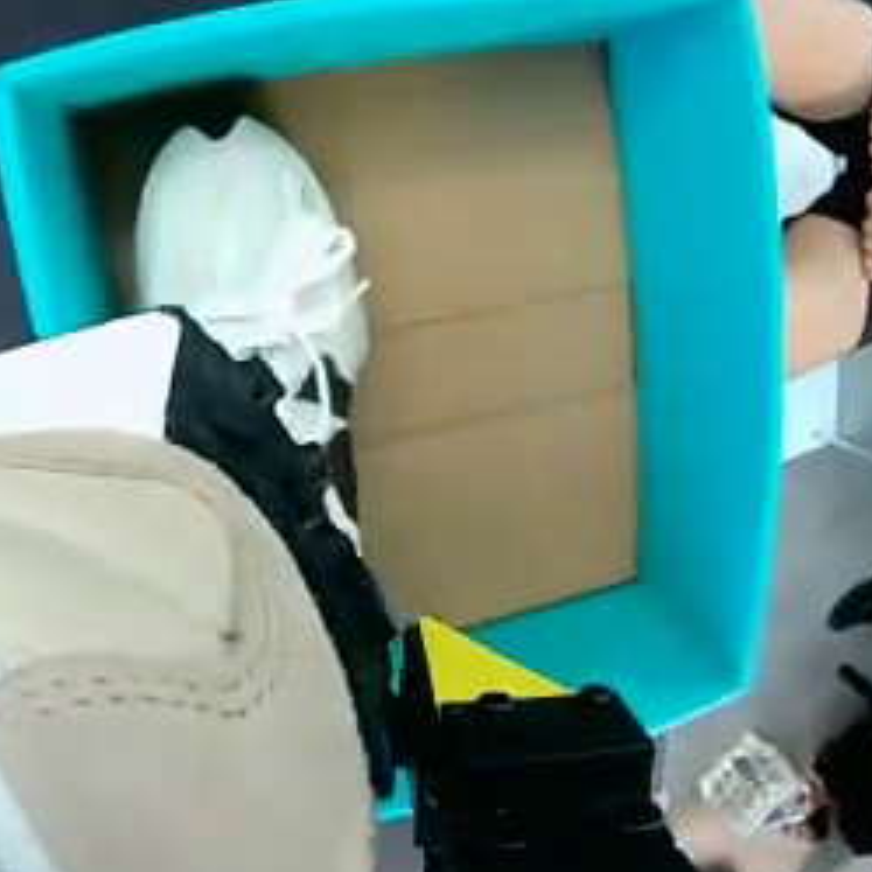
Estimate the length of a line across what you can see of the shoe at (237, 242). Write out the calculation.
Actual size ≈ 13.3 cm
Edges: (152, 165), (365, 358)
Size in pixels = sqrt((365 - 152)^2 + (358 - 165)^2) = 287 px
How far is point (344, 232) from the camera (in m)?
0.31
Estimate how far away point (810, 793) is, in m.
1.56
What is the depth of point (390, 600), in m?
0.44
